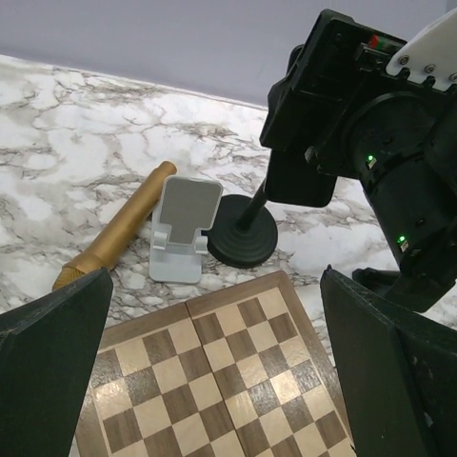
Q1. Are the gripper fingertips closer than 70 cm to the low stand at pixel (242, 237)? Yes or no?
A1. yes

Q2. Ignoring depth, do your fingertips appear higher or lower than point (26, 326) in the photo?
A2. higher

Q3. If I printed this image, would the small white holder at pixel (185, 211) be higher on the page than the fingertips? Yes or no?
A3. yes

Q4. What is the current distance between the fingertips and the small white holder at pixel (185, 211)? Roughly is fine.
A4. 28 cm

